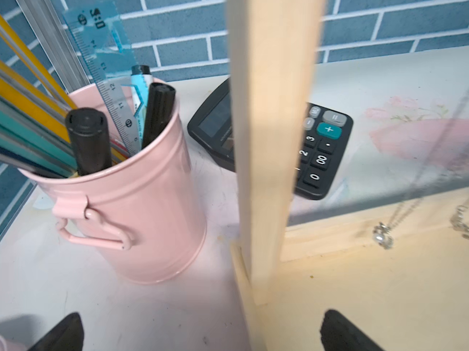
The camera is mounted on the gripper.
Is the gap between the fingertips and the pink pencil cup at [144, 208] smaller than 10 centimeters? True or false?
True
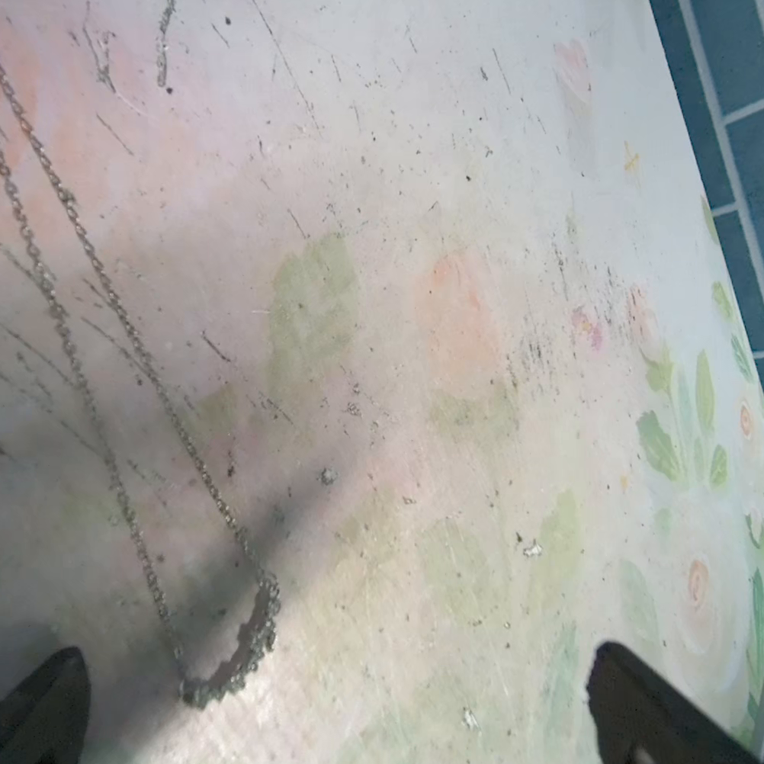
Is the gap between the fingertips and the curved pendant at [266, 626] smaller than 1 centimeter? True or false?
False
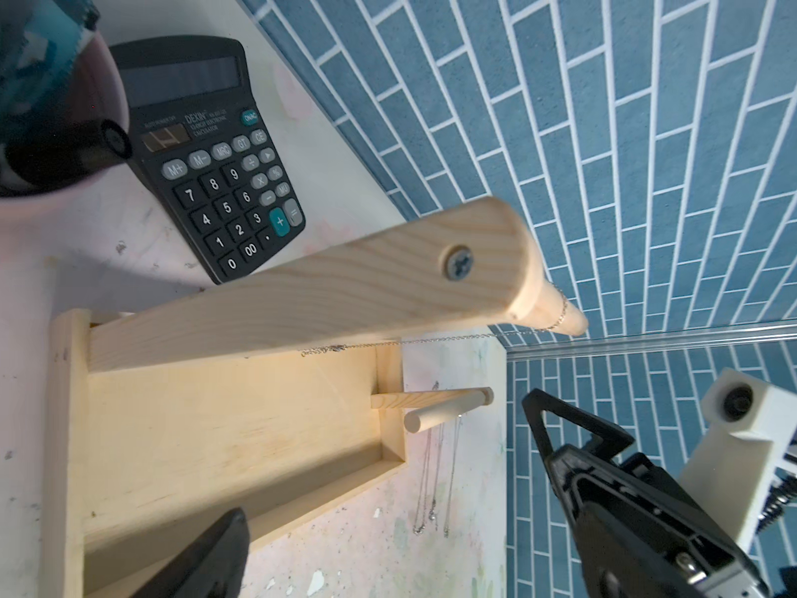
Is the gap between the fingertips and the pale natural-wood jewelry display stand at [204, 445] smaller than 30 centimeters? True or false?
True
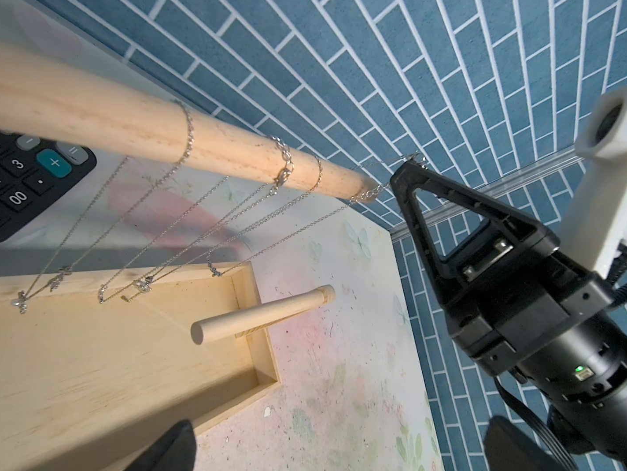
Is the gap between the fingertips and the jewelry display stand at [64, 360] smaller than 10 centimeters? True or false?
False
